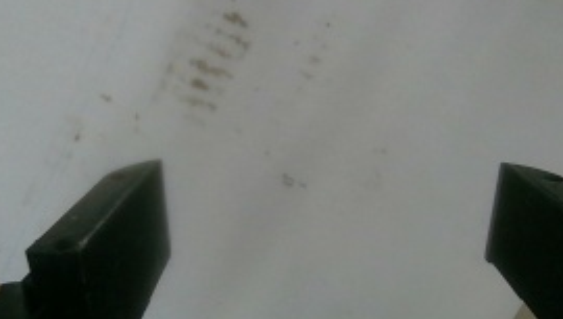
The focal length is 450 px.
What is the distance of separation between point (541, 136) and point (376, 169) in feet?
0.325

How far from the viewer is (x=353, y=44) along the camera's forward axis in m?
0.275

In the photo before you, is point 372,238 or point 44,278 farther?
point 372,238

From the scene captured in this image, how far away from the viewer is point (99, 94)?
0.288m

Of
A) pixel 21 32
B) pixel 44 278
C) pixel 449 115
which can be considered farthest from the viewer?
pixel 21 32

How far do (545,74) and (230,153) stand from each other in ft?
0.635

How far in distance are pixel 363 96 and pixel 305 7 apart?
0.065m

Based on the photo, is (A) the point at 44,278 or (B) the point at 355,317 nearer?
(A) the point at 44,278

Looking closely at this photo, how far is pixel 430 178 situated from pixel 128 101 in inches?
7.61

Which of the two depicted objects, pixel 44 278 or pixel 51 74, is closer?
pixel 44 278

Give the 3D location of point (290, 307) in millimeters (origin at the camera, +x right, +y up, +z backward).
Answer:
(6, -93, -282)

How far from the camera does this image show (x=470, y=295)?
0.896ft

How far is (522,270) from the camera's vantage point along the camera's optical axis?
3.62 inches

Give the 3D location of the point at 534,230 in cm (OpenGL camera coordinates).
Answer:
(5.0, -1.4, -8.8)

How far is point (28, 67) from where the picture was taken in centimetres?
29.1

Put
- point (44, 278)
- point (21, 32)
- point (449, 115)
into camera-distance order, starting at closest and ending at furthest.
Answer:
point (44, 278) < point (449, 115) < point (21, 32)

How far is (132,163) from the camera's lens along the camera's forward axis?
0.287 meters

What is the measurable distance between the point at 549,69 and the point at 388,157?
0.349ft

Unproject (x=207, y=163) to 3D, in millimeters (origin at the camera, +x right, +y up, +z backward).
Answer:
(-46, -3, -284)

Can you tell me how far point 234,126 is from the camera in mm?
282

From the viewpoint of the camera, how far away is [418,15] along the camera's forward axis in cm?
27.1

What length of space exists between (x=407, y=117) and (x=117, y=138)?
7.11 inches

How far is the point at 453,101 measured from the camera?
0.888 ft
